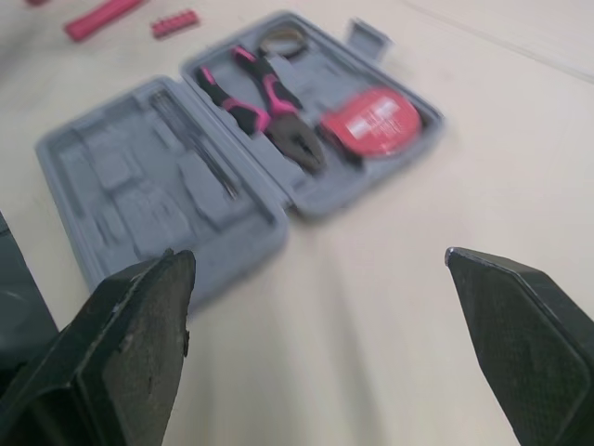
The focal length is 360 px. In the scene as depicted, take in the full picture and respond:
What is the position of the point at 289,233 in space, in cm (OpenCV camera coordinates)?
(-0.5, 0.5, 24.2)

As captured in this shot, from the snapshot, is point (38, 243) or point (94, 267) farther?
point (38, 243)

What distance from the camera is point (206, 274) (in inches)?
8.63

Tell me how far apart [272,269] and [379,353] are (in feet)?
0.265

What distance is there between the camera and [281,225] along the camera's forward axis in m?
0.220

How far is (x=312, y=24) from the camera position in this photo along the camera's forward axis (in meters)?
0.327

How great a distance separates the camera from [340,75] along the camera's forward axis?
303mm

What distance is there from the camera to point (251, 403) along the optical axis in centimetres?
19.3

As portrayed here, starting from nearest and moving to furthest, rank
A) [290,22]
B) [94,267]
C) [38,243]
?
[94,267] < [38,243] < [290,22]

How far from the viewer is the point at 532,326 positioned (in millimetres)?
65

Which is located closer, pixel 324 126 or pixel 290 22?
pixel 324 126

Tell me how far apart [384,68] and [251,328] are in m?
0.249

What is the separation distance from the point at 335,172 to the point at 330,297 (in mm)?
85

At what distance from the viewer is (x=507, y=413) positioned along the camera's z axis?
0.242 feet

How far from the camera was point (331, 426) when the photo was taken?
18.4cm

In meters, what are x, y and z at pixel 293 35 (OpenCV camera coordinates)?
(-0.002, -0.176, 0.330)

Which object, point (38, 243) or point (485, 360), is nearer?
point (485, 360)

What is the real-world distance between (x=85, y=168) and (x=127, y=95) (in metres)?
0.069

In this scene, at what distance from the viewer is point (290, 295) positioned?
0.222m

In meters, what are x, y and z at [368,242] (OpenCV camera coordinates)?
(0.046, 0.010, 0.234)

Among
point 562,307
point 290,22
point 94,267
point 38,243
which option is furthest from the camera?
point 290,22

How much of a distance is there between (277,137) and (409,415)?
0.610 ft

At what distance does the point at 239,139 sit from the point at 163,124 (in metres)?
0.076
